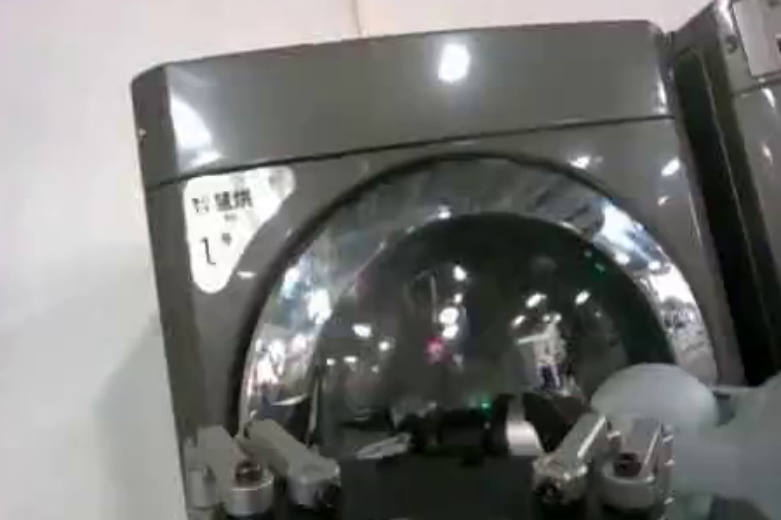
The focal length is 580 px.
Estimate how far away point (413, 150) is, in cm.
63.8
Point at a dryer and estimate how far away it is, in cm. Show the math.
Location: (428, 233)
Edges: (159, 291), (688, 169)
Size in pixels = √((688 - 159)² + (291 - 169)²) = 543 px
Real size ≈ 63.2 cm
Depth = focal length · real size / size in pixels = 580 · 63.2 / 543 = 67.5 cm
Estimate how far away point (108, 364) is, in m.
1.231
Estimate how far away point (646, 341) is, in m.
0.645
